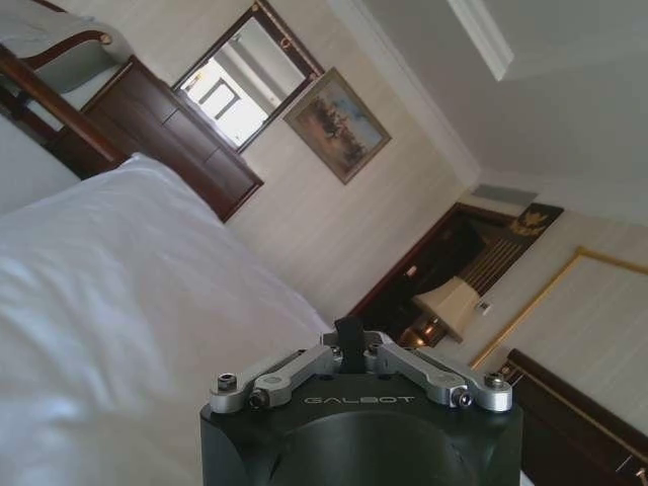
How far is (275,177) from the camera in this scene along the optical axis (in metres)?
3.42

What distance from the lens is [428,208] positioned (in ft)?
12.87

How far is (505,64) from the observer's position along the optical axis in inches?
105.15

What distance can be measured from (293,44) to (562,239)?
2460 mm

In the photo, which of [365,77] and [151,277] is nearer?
[151,277]

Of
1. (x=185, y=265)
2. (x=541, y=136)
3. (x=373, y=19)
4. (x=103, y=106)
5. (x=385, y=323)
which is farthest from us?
(x=385, y=323)

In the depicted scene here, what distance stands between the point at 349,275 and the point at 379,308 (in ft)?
1.40

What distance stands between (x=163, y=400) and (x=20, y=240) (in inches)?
8.11

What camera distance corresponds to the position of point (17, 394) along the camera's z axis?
232 mm

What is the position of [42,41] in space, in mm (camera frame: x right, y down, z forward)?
(-1552, -1140, 2167)

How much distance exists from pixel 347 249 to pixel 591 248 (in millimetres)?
1949

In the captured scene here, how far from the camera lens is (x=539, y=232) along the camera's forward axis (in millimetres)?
2899

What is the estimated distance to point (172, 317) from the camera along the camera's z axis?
0.47 meters

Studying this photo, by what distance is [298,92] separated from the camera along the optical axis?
10.703ft

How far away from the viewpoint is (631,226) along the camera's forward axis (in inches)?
95.30

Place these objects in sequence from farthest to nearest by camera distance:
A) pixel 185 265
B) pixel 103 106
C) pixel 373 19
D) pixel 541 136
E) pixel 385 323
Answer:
pixel 385 323 → pixel 373 19 → pixel 541 136 → pixel 103 106 → pixel 185 265

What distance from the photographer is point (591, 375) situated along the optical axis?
200.9cm

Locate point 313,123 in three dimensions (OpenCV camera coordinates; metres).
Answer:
(-0.109, -1.072, 3.390)

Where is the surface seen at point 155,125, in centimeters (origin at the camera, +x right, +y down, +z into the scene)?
(-113.1, -82.5, 263.5)

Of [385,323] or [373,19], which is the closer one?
[373,19]

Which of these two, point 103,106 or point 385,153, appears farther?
point 385,153

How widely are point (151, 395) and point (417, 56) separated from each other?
3444 mm

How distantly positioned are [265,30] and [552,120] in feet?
7.17
